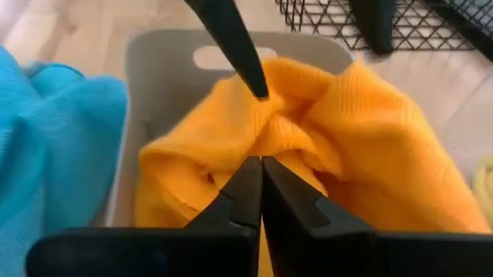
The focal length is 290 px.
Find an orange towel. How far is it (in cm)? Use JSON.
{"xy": [340, 128], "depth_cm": 13.5}
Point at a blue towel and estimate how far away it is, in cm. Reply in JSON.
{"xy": [34, 122], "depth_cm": 15.7}
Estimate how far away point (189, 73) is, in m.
0.19
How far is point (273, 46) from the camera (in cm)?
18.4
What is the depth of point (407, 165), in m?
0.12
